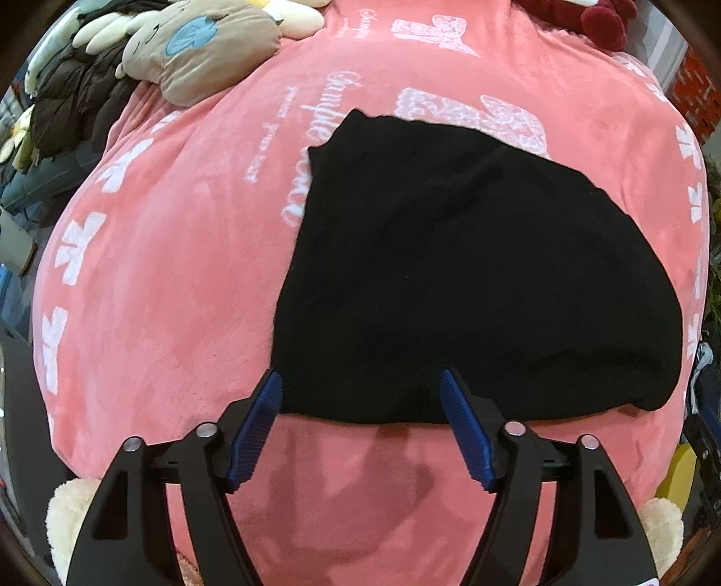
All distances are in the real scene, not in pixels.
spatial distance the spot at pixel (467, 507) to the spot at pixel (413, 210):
20.5 centimeters.
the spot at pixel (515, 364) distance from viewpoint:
15.6 centimeters.
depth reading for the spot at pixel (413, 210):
18.4 centimeters.
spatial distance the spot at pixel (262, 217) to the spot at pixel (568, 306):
24.7 centimeters.
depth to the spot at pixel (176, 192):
23.1 centimeters.
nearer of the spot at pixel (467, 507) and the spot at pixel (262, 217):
The spot at pixel (467, 507).
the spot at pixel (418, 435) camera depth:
14.9 centimeters.
